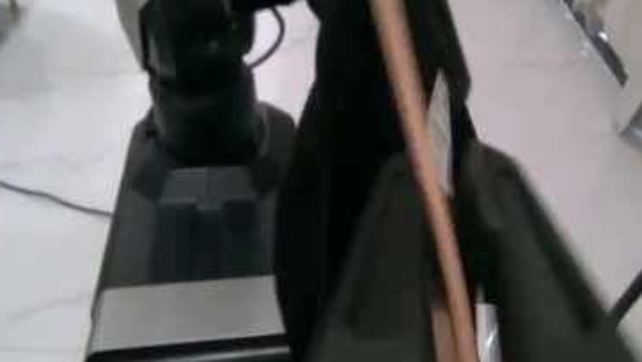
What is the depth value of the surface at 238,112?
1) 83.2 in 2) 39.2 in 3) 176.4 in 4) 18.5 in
4) 18.5 in
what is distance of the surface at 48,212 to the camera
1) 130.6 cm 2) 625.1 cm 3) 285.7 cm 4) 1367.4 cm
1) 130.6 cm
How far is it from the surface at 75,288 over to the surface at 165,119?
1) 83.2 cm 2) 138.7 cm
1) 83.2 cm
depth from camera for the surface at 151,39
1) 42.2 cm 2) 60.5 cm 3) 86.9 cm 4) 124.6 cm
1) 42.2 cm
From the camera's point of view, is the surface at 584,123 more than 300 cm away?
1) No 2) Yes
1) No
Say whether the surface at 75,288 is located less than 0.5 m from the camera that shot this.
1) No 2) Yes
1) No
